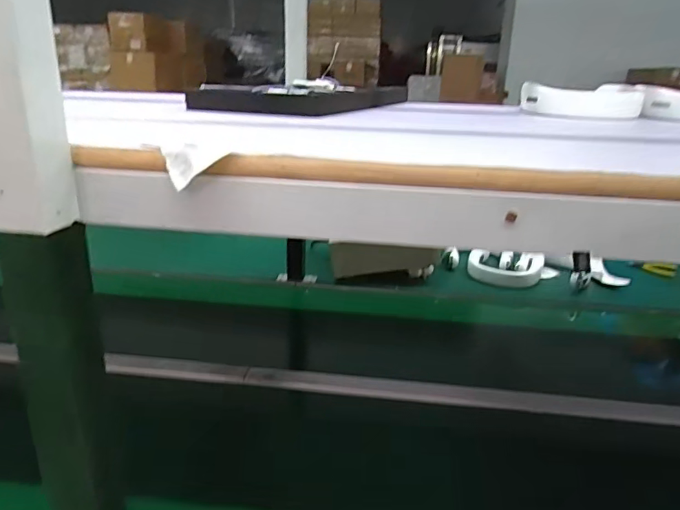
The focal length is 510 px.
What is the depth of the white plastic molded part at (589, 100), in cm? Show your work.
Edges: (520, 98), (643, 103)
Actual size ~ 21.8 cm
Apparent size = sqrt((643 - 520)**2 + (103 - 98)**2) = 123 px
Depth = focal length * actual size / apparent size = 510 * 21.8 / 123 = 90.4 cm
